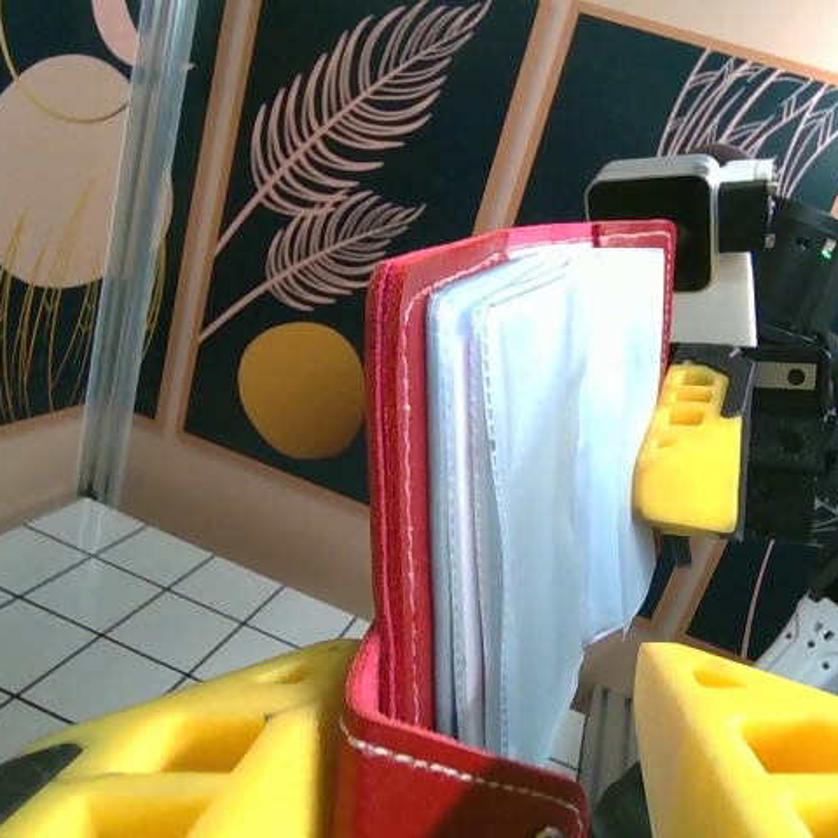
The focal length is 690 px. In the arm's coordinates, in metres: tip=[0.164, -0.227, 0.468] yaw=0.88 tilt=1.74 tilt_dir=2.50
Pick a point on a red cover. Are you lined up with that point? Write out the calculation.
Red cover: at (409, 781)
Where the gripper would land, going straight down: (502, 674)
Offset right in the picture ≈ -0.011 m
Offset up in the picture ≈ -0.027 m
Picture right, in the arm's axes = (cos(yaw), sin(yaw)) = (cos(0.88), sin(0.88)) = (0.637, 0.771)
Picture up, in the arm's axes = (-sin(yaw), cos(yaw)) = (-0.771, 0.637)
Move = offset right · picture right + offset up · picture up = -0.011 · (0.637, 0.771) + (-0.027) · (-0.771, 0.637) = (0.014, -0.026) m
Goal = tip + move = (0.164, -0.227) + (0.014, -0.026) = (0.178, -0.253) m
Length of the move = √(0.014² + (-0.026)²) = 0.030 m
Lined up (within 0.02 m)? 0.030 ≥ 0.02, so no
